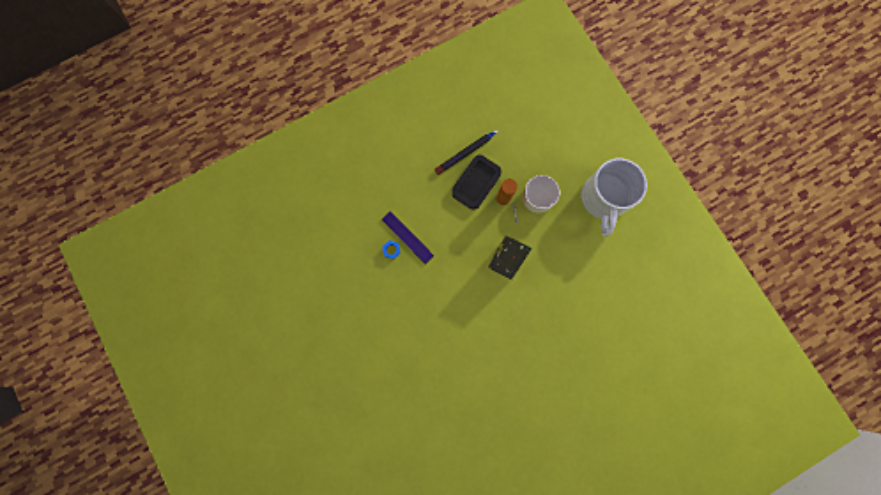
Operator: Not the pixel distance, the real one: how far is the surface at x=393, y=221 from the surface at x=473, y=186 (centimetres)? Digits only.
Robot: 14.0
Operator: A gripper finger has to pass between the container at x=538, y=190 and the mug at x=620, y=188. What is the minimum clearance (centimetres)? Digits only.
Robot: 4.4
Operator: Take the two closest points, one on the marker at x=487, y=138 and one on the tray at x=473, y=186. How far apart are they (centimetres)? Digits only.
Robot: 1.0
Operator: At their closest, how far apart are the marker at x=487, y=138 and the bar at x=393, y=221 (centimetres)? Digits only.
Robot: 9.7
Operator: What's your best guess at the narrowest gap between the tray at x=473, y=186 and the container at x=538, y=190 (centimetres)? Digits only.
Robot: 4.4
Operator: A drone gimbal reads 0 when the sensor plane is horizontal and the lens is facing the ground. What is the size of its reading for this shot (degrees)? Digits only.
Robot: 9
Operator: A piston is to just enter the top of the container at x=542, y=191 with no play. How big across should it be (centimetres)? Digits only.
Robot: 5.2
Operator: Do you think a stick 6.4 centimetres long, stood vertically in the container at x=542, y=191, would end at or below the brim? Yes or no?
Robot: No.
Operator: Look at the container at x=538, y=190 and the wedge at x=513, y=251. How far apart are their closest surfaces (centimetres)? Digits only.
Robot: 7.2
